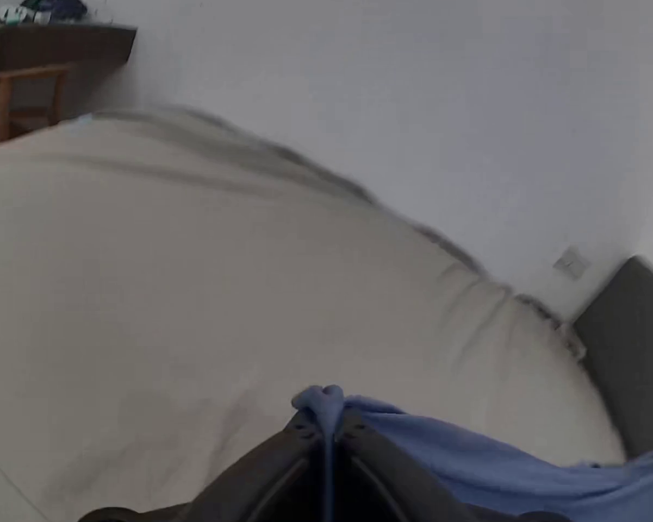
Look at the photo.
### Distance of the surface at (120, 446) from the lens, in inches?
7.9 in

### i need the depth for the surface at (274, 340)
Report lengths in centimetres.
39.0 cm

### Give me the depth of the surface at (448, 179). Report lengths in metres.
0.993 m

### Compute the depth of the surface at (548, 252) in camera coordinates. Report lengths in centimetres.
104.1 cm

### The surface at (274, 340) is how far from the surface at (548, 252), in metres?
1.172 m

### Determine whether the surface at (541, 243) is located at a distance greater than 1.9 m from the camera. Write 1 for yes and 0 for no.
0

